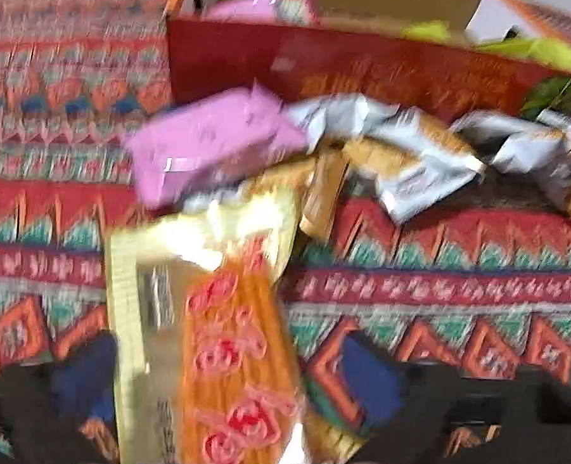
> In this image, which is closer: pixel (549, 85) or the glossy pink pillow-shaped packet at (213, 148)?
The glossy pink pillow-shaped packet at (213, 148)
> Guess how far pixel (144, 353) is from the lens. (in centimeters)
17 cm
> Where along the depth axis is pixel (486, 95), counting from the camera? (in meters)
0.31 m
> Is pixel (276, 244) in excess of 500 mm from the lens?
No
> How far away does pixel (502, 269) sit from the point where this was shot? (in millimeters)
241 mm
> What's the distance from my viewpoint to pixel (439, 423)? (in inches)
3 in
